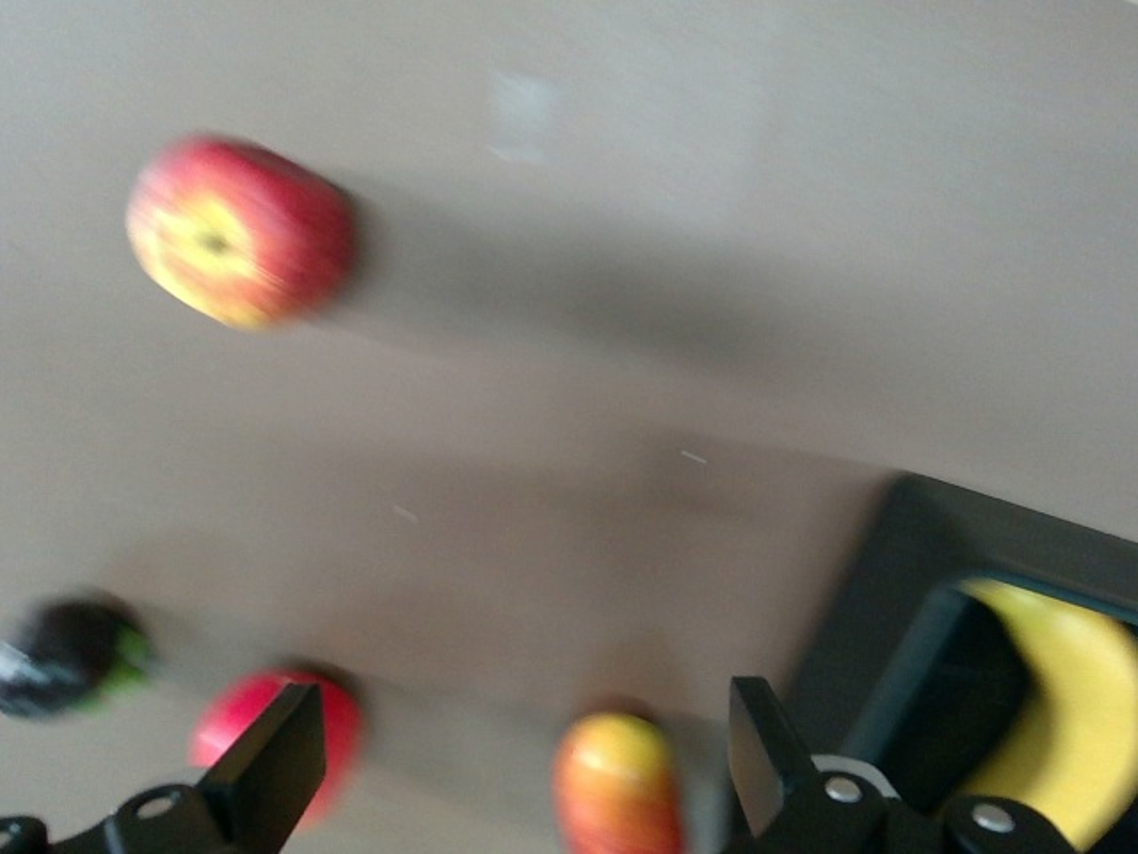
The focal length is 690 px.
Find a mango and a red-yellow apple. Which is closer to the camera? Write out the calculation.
Mango: pixel (616, 783), depth: about 33.2 cm
Red-yellow apple: pixel (237, 232), depth: about 24.8 cm
Depths: 24.8 < 33.2
Closer to the camera: red-yellow apple
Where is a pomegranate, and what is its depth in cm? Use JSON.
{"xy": [342, 726], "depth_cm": 36.5}
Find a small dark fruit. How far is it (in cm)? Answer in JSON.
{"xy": [72, 650], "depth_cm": 36.1}
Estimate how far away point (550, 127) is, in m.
0.273
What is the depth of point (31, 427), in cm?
36.0
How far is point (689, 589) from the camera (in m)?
0.338
